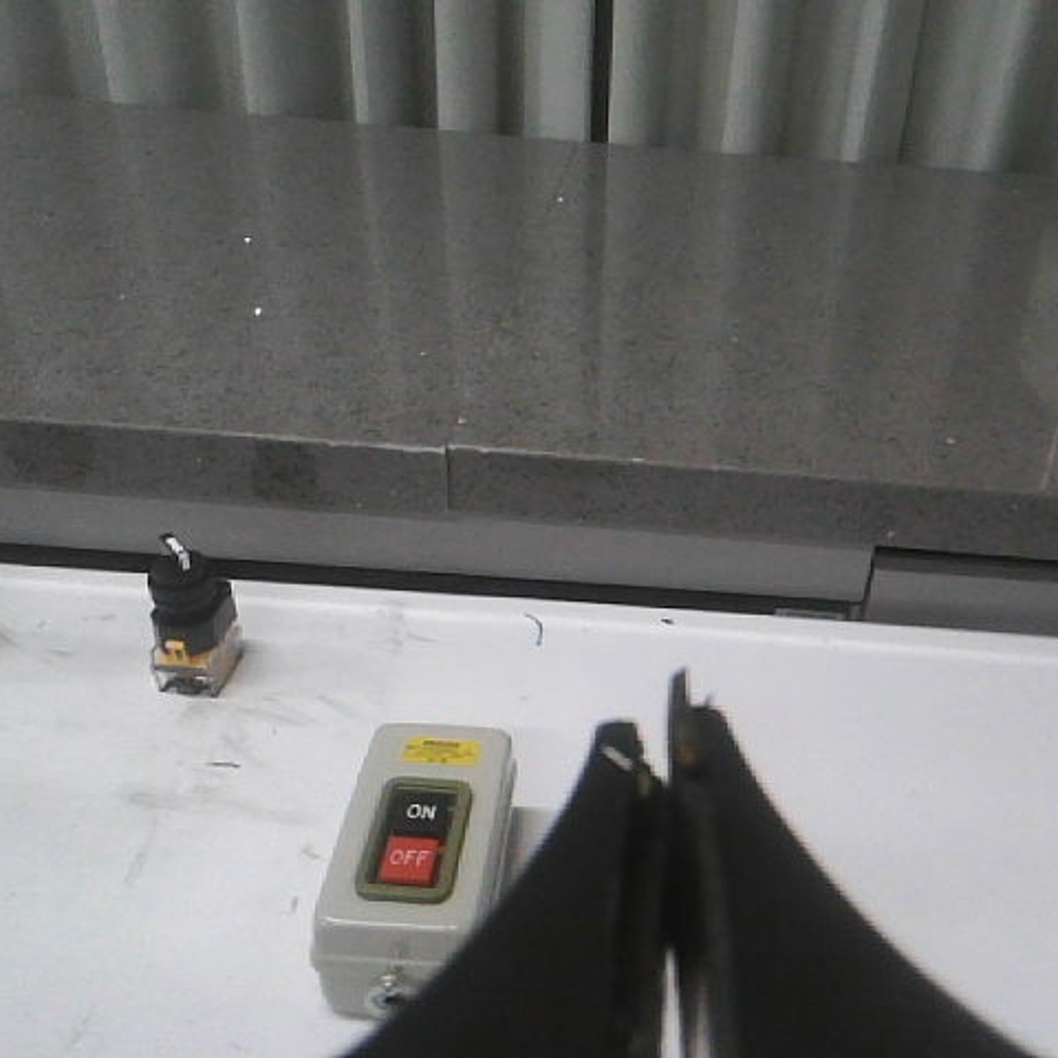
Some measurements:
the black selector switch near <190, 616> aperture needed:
38 millimetres
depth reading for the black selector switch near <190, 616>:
491 millimetres
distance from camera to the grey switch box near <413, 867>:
373 millimetres
